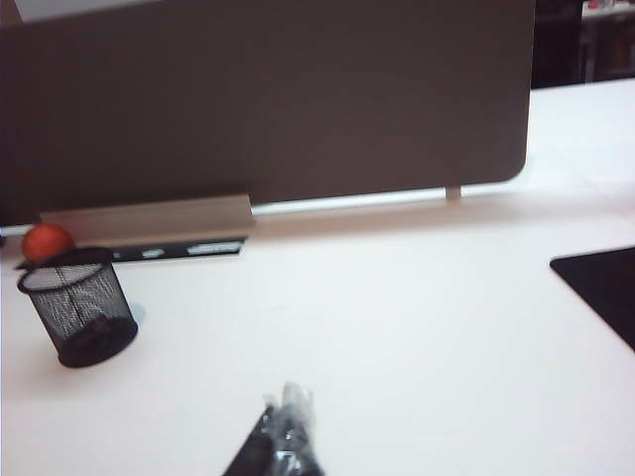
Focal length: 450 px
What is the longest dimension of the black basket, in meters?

0.125 metres

